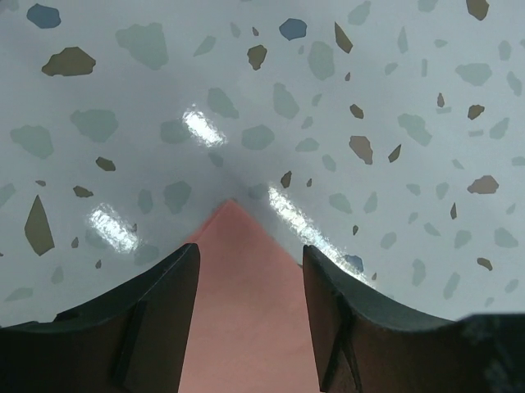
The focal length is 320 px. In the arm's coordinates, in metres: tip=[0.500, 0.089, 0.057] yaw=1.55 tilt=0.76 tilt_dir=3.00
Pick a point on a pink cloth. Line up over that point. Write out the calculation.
Pink cloth: at (250, 340)
Where the gripper would land: (244, 233)
Offset right in the picture ≈ 0.004 m
Offset up in the picture ≈ -0.068 m
Picture right, in the arm's axes = (cos(yaw), sin(yaw)) = (cos(1.55), sin(1.55)) = (0.021, 1.000)
Picture up, in the arm's axes = (-sin(yaw), cos(yaw)) = (-1.000, 0.021)
Move = offset right * picture right + offset up * picture up = 0.004 * (0.021, 1.000) + (-0.068) * (-1.000, 0.021) = (0.068, 0.003) m
New position = tip + move = (0.500, 0.089) + (0.068, 0.003) = (0.568, 0.092) m
Distance to move = sqrt(0.068^2 + 0.003^2) = 0.068 m
Lined up already (within 0.02 m)? 0.068 >= 0.02, so no
